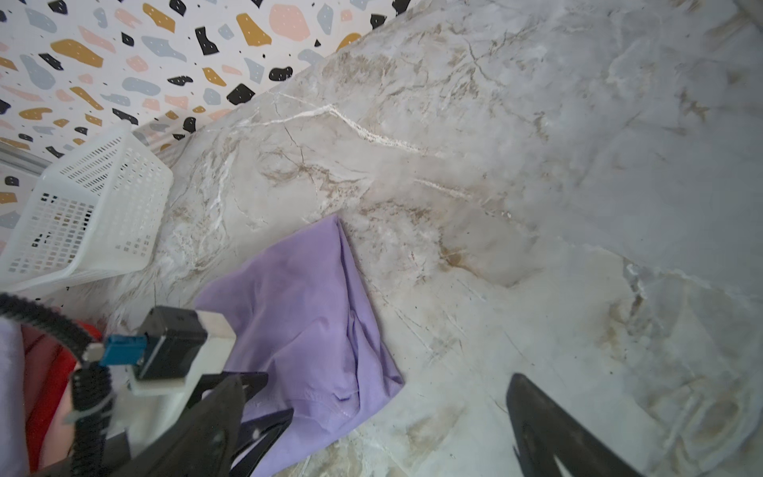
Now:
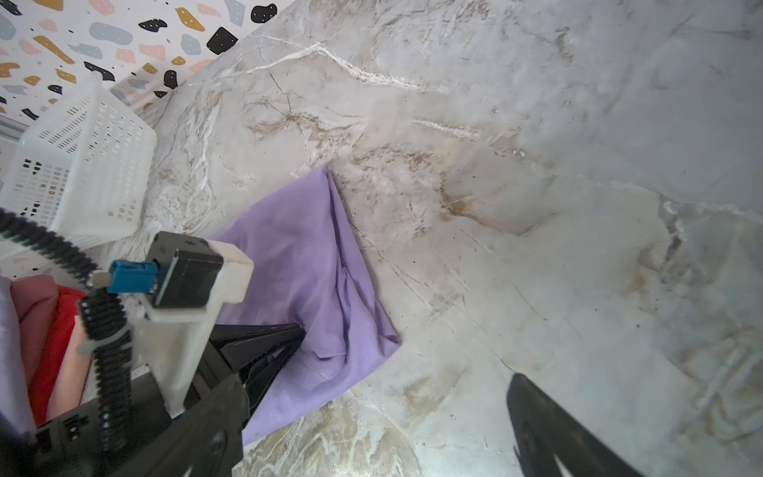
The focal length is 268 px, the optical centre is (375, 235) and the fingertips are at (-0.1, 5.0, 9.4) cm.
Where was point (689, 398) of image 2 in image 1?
[656, 439]
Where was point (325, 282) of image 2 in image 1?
[337, 323]
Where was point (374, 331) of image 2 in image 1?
[379, 372]
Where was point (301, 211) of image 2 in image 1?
[313, 256]
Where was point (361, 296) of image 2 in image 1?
[368, 338]
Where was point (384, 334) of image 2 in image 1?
[388, 375]
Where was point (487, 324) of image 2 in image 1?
[482, 367]
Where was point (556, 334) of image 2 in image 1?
[543, 379]
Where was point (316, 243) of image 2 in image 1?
[327, 287]
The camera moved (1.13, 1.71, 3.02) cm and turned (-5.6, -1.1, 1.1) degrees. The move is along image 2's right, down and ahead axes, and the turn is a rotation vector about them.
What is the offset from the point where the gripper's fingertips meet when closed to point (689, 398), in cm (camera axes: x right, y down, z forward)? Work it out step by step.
In image 1: (656, 439)
Lens distortion: small
Corrected for the turn = (656, 439) rotated by (5.6, 1.1, -1.1) degrees = (652, 399)
Disparity in x = 652 − 689 = -37 px
Pixels from centre = 652 − 375 = 277 px
Depth = (focal length × move right − pixels from centre × move ahead) / disparity = (268 × 1.13 − 277 × 3.02) / (-37) = (302.84 − 836.54) / (-37) = -533.7 / (-37) = 14.4 cm
Right of the camera ≈ 16.9 cm
Down from the camera ≈ 8.2 cm
Offset = (right, down, depth) − fingertips = (16.9, 8.2, 14.4) − (-0.1, 5.0, 9.4) = (17.0, 3.2, 5.0) cm
Between the fingers? no
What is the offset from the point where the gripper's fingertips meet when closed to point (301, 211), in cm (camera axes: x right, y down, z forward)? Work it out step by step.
In image 1: (313, 256)
Lens distortion: small, but non-square pixels can throw off triangulation
Depth ≈ 27.9 cm
Right of the camera = (x − centre x) × depth / focal length = (301 − 375) × 27.9 / 268 = -7.7 cm
Down from the camera = (y − centre y) × depth / focal length = (211 − 235) × 27.9 / 268 = -2.5 cm
Offset = (right, down, depth) − fingertips = (-7.7, -2.5, 27.9) − (-0.1, 5.0, 9.4) = (-7.6, -7.5, 18.5) cm
Between the fingers? no
